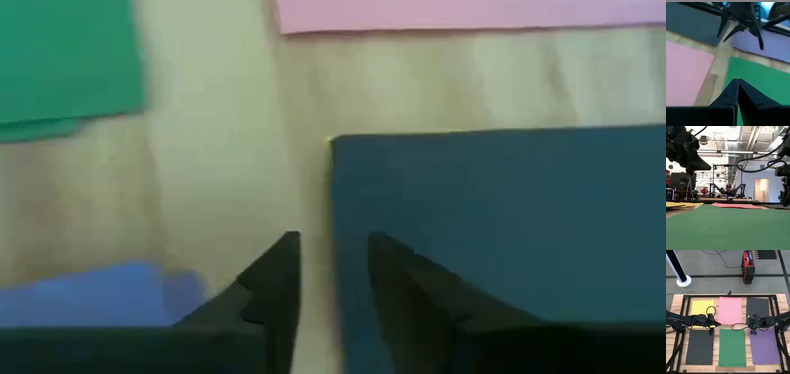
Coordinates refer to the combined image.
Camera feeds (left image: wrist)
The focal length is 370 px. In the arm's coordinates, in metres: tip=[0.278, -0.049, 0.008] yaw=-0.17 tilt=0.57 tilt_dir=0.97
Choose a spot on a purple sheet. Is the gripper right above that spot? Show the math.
Purple sheet: at (82, 299)
Spot straight below the gripper: (323, 249)
Error right in the image ≈ -0.071 m
Error up in the image ≈ -0.014 m
Image right, in the arm's axes = (cos(yaw), sin(yaw)) = (cos(-0.17), sin(-0.17)) = (0.986, -0.169)
Image up, in the arm's axes = (-sin(yaw), cos(yaw)) = (0.169, 0.986)
Move = error right * image right + error up * image up = -0.071 * (0.986, -0.169) + (-0.014) * (0.169, 0.986) = (-0.072, -0.002) m
Goal = tip + move = (0.278, -0.049) + (-0.072, -0.002) = (0.206, -0.051) m
Length of the move = sqrt((-0.072)^2 + (-0.002)^2) = 0.072 m
Lined up (within 0.02 m)? 0.072 >= 0.02, so no
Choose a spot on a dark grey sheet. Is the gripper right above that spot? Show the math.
Dark grey sheet: at (497, 209)
Spot straight below the gripper: (323, 249)
Error right in the image ≈ 0.071 m
Error up in the image ≈ 0.015 m
Image right, in the arm's axes = (cos(yaw), sin(yaw)) = (cos(-0.17), sin(-0.17)) = (0.986, -0.169)
Image up, in the arm's axes = (-sin(yaw), cos(yaw)) = (0.169, 0.986)
Move = error right * image right + error up * image up = 0.071 * (0.986, -0.169) + 0.015 * (0.169, 0.986) = (0.073, 0.003) m
Goal = tip + move = (0.278, -0.049) + (0.073, 0.003) = (0.351, -0.046) m
Length of the move = sqrt(0.073^2 + 0.003^2) = 0.073 m
Lined up (within 0.02 m)? 0.073 >= 0.02, so no
